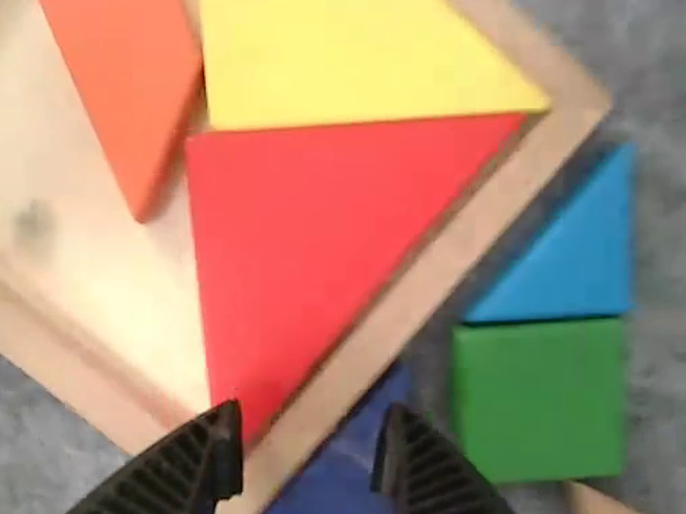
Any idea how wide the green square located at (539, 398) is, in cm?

3.6

